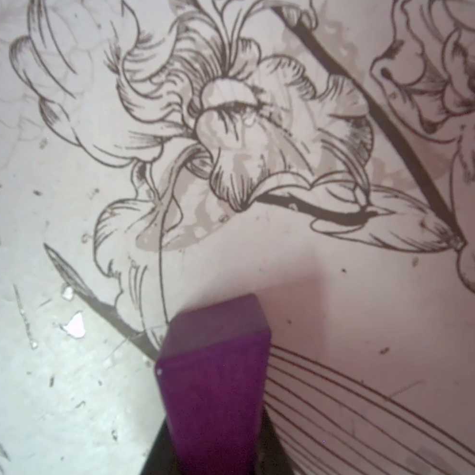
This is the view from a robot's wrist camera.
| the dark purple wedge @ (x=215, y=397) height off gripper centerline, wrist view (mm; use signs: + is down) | -27 |
